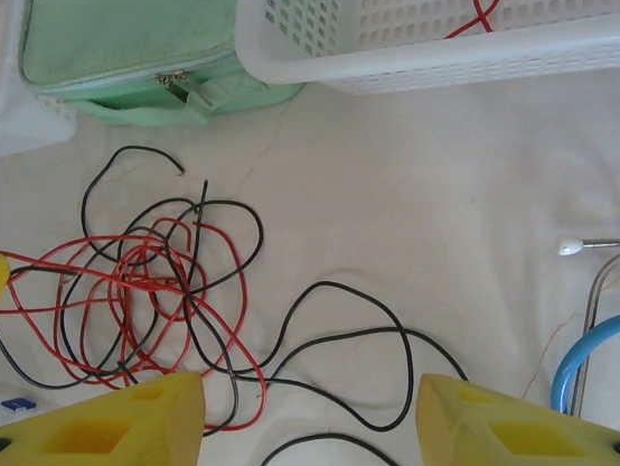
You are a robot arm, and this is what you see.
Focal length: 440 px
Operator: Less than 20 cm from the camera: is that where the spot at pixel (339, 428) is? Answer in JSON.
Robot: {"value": false}
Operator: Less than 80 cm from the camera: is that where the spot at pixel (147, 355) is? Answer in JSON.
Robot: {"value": true}
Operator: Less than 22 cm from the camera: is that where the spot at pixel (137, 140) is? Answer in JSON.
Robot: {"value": false}
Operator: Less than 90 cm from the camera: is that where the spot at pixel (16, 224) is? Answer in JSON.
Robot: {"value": true}
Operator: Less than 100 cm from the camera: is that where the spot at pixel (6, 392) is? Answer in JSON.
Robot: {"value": true}
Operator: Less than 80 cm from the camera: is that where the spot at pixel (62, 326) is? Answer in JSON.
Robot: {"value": true}
